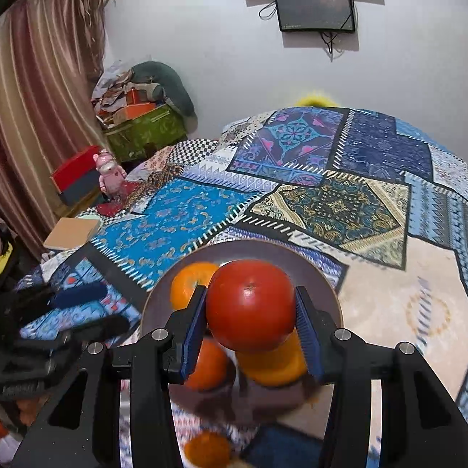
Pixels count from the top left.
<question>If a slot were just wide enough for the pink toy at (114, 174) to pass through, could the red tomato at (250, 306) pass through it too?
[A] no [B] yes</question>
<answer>B</answer>
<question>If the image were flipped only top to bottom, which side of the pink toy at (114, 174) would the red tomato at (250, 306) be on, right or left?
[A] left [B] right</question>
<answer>B</answer>
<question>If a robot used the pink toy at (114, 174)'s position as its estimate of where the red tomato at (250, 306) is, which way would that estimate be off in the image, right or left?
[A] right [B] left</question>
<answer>B</answer>
